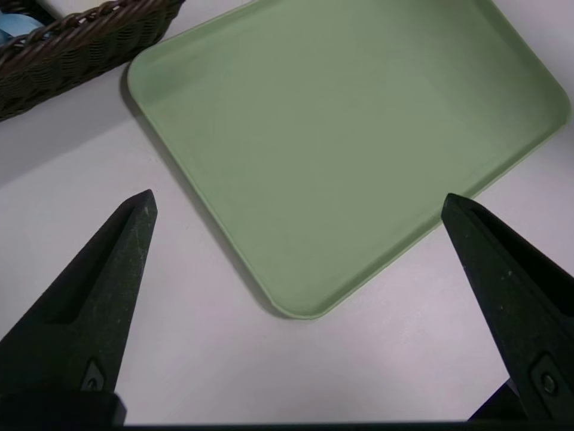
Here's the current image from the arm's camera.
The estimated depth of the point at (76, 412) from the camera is 57 mm.
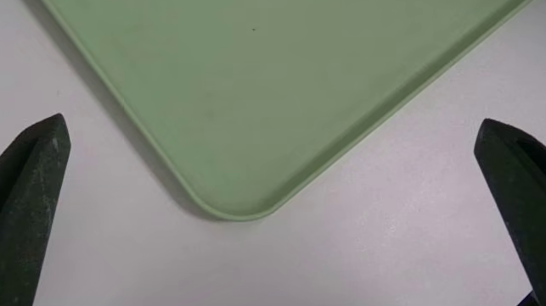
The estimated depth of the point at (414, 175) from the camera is 333 mm.
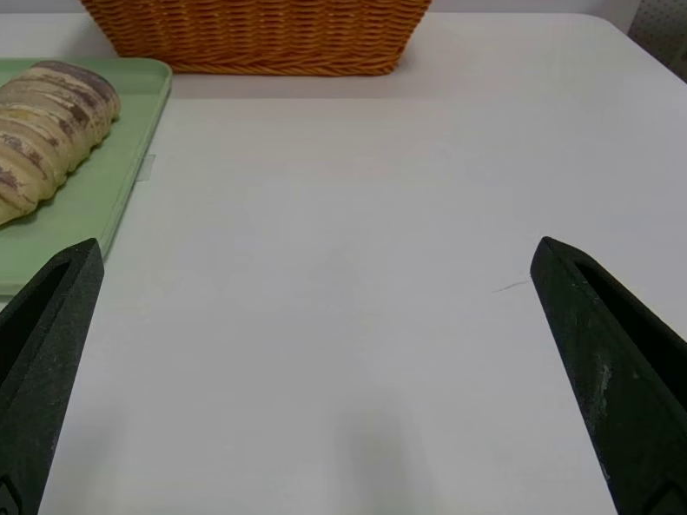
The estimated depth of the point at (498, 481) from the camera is 203 mm.
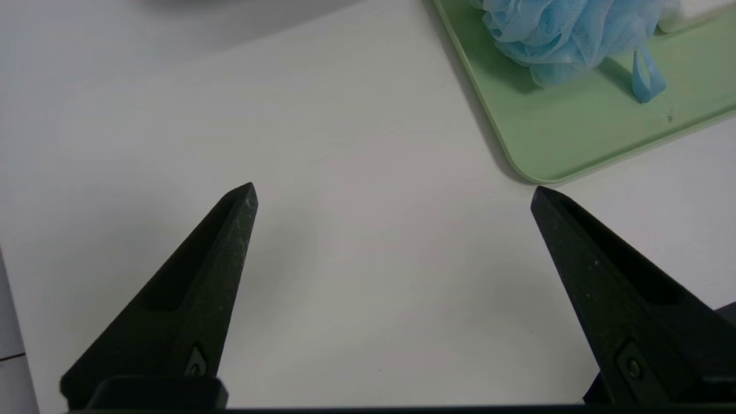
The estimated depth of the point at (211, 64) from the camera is 335 mm.
